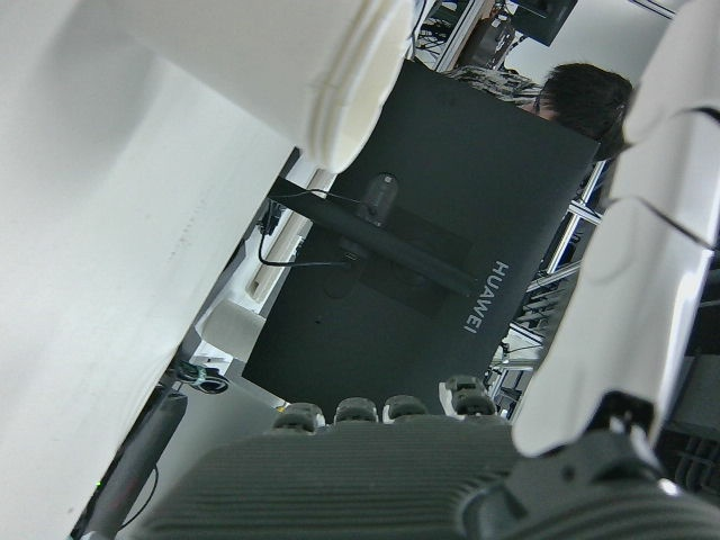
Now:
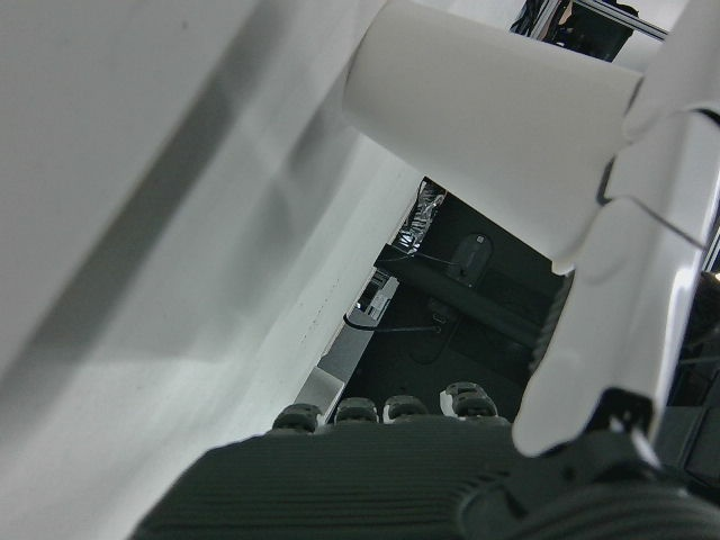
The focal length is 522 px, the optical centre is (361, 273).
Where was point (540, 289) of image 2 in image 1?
[449, 227]
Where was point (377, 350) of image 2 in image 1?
[290, 285]
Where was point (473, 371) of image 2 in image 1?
[381, 304]
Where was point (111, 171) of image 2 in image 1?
out of view
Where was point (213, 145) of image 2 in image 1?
out of view
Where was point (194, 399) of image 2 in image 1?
[7, 278]
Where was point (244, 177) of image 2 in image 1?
out of view
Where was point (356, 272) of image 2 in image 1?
[235, 199]
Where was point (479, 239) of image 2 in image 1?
[387, 179]
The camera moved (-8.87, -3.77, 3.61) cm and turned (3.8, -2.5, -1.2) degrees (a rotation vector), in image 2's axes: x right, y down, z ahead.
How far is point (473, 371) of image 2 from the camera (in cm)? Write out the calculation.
Same point in image 1: (381, 304)
Lens distortion: small
Without the rotation = (381, 304) rotated by (-3.8, 2.5, 1.2) degrees = (403, 340)
Disparity in x = 403 − 473 = -70 px
Pixels from centre = 403 − 361 = 42 px
Depth = (focal length × move right − pixels from centre × move ahead) ÷ disparity = (522 × (-8.87) − 42 × 3.61) ÷ (-70) = (-4630.14 − 151.62) ÷ (-70) = -4781.76 ÷ (-70) = 68.3 cm
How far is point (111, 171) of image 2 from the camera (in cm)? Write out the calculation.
Same point in image 1: out of view, so can't triangulate
Depth ≈ 10.3 cm
